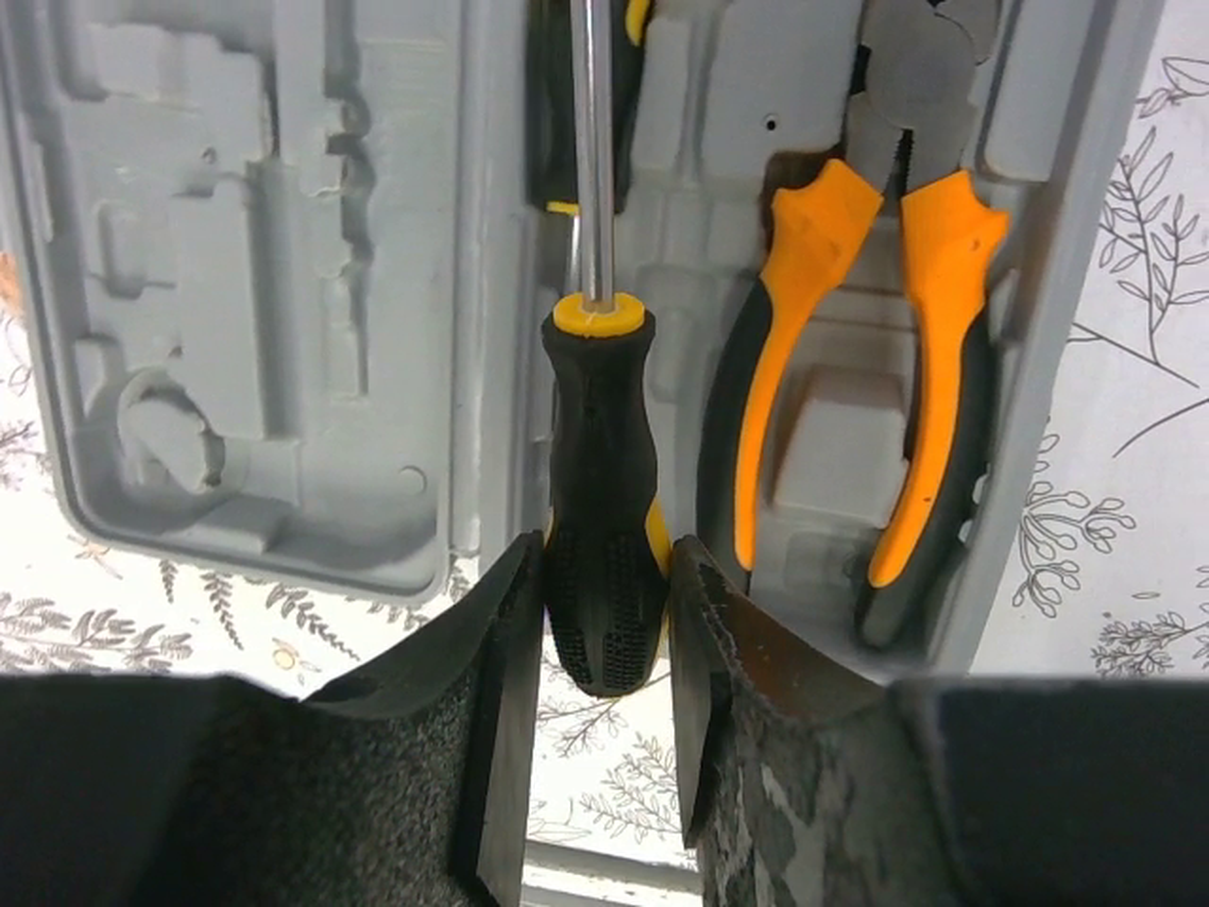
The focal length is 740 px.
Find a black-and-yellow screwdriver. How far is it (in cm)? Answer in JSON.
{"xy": [607, 537], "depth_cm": 12.5}
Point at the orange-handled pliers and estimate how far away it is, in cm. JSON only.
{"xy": [926, 46], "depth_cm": 13.7}
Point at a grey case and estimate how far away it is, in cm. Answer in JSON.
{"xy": [291, 274], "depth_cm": 18.7}
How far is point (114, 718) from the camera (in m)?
0.033
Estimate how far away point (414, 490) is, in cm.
20.6
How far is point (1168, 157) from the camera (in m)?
0.153
